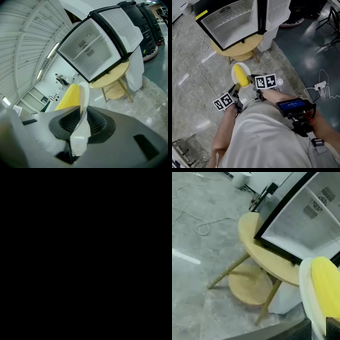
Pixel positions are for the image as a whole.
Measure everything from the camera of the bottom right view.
depth at point (217, 229) (m)	1.6
lens-to-point (224, 214) distance (m)	1.9
point (269, 193) depth from viewpoint (m)	1.5
depth excess of point (221, 202) over point (253, 288) (m)	1.2
point (244, 206) z-depth (m)	2.5
sensor-to-point (232, 254) distance (m)	1.4
measured distance point (217, 229) to point (221, 202) (m)	0.8
point (269, 193) to point (253, 288) dist (m)	1.3
